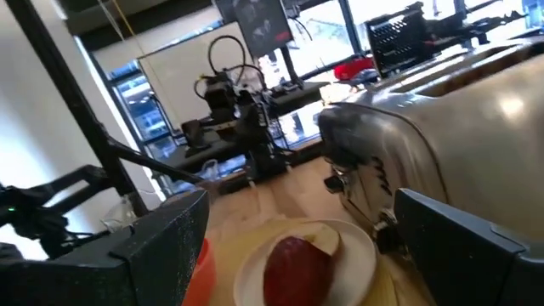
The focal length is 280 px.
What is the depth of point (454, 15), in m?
2.747
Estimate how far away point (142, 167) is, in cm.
79.2
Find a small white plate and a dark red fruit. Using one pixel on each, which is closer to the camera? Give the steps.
Small white plate: at (355, 263), depth ≈ 33.7 cm
Dark red fruit: at (299, 269), depth ≈ 28.0 cm
Comparison: 28.0 < 33.7
Closer: dark red fruit
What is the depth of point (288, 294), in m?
0.274
